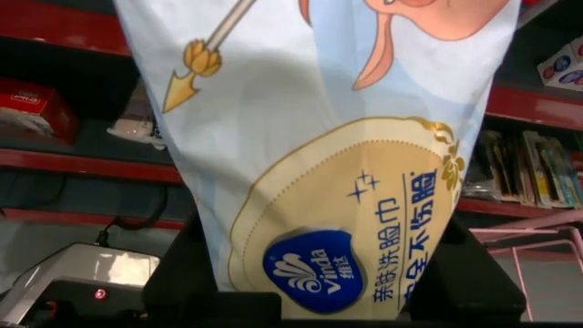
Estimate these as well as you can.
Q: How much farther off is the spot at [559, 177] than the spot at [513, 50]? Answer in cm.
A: Approx. 43.9 cm.
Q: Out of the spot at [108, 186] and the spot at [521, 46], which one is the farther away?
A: The spot at [108, 186].
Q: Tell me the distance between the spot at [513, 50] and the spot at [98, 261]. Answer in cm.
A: Approx. 107.5 cm.
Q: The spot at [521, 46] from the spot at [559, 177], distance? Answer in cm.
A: Approx. 65.6 cm.
